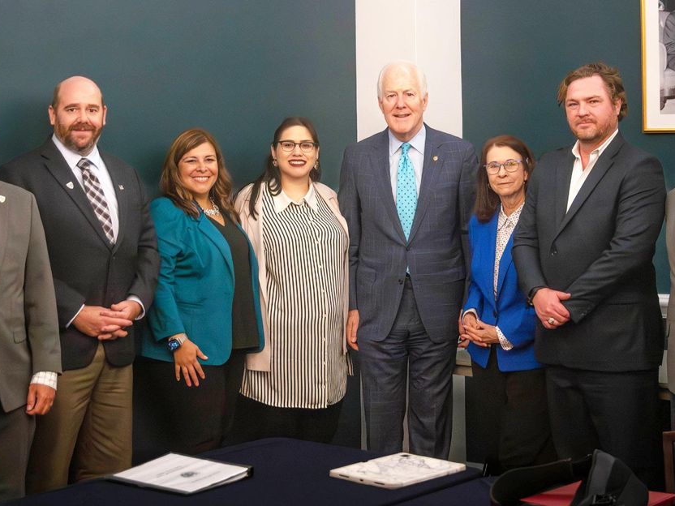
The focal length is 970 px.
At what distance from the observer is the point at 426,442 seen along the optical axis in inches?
175

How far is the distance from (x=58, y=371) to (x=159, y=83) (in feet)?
5.21

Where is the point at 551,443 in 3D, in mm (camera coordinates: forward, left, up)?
(4139, -914, -817)

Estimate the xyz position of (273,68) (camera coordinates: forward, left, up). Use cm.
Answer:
(507, 33, 96)

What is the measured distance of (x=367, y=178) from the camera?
4444 millimetres

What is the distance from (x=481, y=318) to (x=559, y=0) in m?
1.94

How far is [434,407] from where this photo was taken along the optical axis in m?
4.39

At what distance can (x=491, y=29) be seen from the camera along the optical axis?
536 centimetres

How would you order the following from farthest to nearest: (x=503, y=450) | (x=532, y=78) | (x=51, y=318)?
(x=532, y=78), (x=503, y=450), (x=51, y=318)

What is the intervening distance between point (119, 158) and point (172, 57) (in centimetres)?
66

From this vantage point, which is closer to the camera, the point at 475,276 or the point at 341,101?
the point at 475,276

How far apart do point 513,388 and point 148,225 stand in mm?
1673

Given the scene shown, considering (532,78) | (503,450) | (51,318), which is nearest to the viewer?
(51,318)

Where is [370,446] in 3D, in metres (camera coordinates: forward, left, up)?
(4.46, -0.15, -0.89)

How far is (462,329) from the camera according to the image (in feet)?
14.1

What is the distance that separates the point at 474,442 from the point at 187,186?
7.30ft

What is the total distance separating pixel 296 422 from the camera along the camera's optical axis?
444 centimetres

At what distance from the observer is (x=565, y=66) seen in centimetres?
510

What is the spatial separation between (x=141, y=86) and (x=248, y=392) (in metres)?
1.48

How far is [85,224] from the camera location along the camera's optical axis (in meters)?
3.74

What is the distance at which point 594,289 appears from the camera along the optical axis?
3.62 meters

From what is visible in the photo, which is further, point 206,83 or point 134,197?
point 206,83

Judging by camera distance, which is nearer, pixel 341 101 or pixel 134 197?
pixel 134 197
